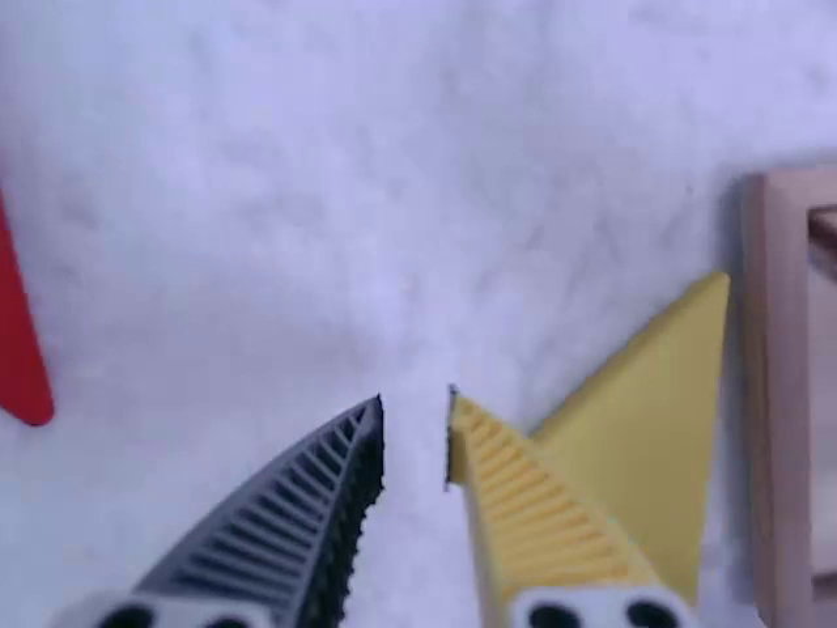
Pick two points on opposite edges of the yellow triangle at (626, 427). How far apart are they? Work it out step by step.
Real size ≈ 3.8 cm
Edge pixels: (549, 419), (711, 437)
Size in pixels = √((711 − 549)² + (437 − 419)²) = 163 px
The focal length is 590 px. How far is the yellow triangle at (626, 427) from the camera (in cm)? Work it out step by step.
Distance from the camera = focal length × real size ÷ size in pixels = 590 × 3.8 ÷ 163 = 13.8 cm
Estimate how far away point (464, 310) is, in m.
0.14
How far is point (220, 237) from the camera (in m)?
0.14
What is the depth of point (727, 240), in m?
0.14
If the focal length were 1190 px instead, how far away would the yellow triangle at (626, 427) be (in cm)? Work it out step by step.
Distance from the camera = focal length × real size ÷ size in pixels = 1190 × 3.8 ÷ 163 = 27.7 cm
